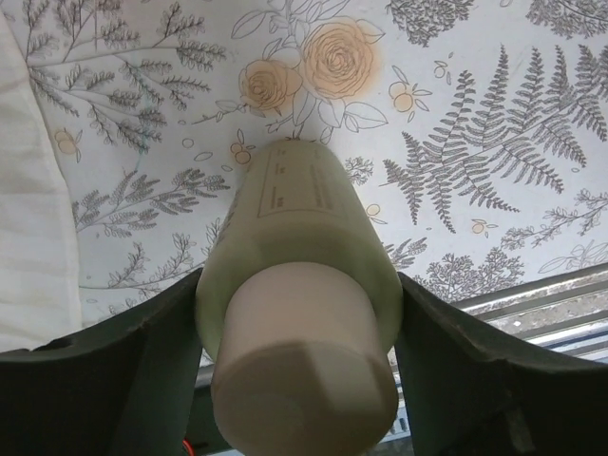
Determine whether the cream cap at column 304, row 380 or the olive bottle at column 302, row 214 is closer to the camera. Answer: cream cap
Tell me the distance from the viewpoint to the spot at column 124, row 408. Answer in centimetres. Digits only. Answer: 7.9
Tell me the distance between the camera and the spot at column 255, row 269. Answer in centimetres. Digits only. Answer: 10.8
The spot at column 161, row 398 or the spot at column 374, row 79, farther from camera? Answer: spot at column 374, row 79
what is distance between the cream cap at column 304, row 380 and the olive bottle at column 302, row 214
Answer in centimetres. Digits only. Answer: 4.9
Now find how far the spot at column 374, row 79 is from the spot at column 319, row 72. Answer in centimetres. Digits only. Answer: 3.1
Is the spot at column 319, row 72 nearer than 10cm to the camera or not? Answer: No.
